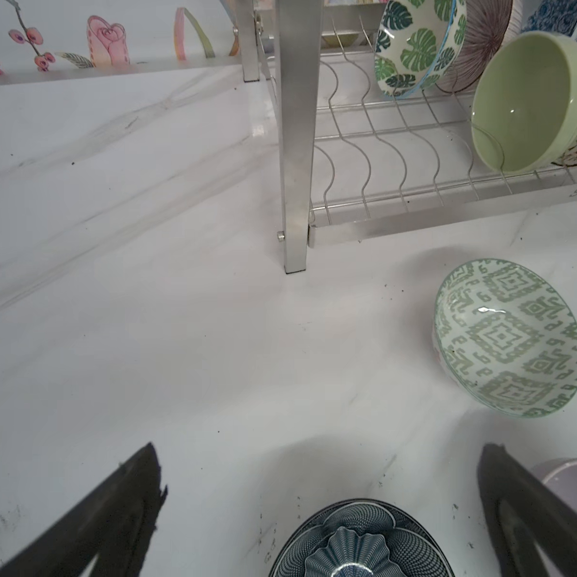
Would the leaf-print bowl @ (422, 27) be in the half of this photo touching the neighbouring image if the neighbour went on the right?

Yes

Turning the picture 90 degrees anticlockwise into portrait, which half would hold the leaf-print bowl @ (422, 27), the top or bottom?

Top

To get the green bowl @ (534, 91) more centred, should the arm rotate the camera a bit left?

No

